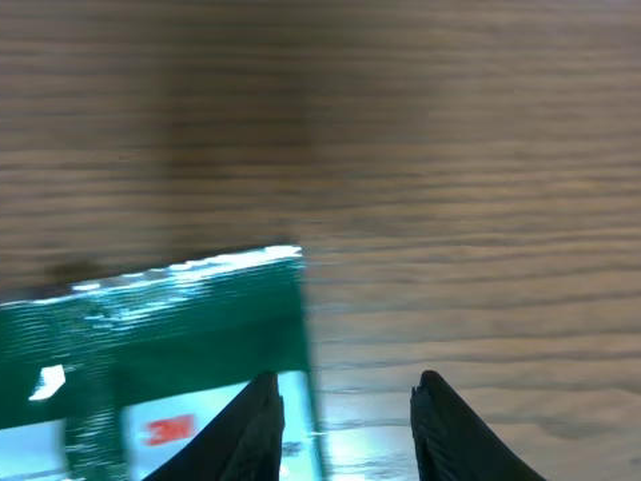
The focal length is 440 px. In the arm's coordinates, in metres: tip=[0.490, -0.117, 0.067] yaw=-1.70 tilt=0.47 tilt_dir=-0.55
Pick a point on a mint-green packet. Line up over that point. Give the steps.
Mint-green packet: pixel (59, 376)
Where the gripper would land: (307, 328)
Gap right in the picture ≈ -0.083 m
Gap up in the picture ≈ -0.014 m
Picture right, in the arm's axes = (cos(yaw), sin(yaw)) = (cos(-1.70), sin(-1.70)) = (-0.129, -0.992)
Picture up, in the arm's axes = (-sin(yaw), cos(yaw)) = (0.992, -0.129)
Move = gap right * picture right + gap up * picture up = -0.083 * (-0.129, -0.992) + (-0.014) * (0.992, -0.129) = (-0.003, 0.084) m
New position = tip + move = (0.490, -0.117) + (-0.003, 0.084) = (0.487, -0.033) m
Distance to move = sqrt((-0.003)^2 + 0.084^2) = 0.084 m
Lined up before the move (within 0.02 m)? 0.084 >= 0.02, so no
